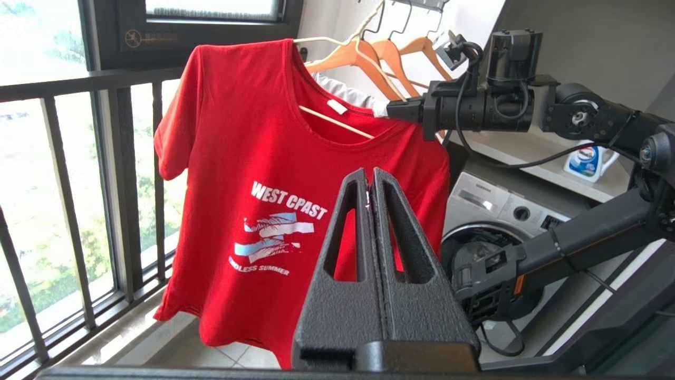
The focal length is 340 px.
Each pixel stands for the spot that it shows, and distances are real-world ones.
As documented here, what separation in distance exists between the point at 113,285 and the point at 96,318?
0.408 ft

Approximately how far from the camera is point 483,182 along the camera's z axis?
145.2cm

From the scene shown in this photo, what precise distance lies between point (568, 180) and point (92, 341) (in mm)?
1881

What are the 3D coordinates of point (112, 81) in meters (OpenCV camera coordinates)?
(-0.531, -0.273, 0.812)

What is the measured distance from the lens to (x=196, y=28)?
995mm

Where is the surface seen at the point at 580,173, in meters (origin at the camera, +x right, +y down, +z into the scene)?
(1.054, -0.097, 1.471)

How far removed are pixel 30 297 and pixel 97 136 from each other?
1.448 ft

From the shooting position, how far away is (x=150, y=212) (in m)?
1.19

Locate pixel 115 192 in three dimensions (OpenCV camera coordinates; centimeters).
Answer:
(-64.7, -1.0, 100.5)

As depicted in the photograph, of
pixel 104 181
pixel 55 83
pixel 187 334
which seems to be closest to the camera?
pixel 55 83

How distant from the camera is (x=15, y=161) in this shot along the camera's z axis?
74.3 centimetres

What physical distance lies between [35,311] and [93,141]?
0.48m

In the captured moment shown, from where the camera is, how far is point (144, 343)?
120.8 cm

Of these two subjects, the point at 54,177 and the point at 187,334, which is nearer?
the point at 54,177

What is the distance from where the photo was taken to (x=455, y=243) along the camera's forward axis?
1.53 m

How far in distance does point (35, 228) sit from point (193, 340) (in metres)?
0.83

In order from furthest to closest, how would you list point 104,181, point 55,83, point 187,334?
point 187,334, point 104,181, point 55,83

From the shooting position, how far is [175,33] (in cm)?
94.3

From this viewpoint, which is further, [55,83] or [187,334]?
[187,334]

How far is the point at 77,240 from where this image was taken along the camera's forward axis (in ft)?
3.04

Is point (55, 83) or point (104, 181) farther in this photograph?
point (104, 181)

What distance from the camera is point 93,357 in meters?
1.08

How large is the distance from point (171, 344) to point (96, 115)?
96.0 centimetres
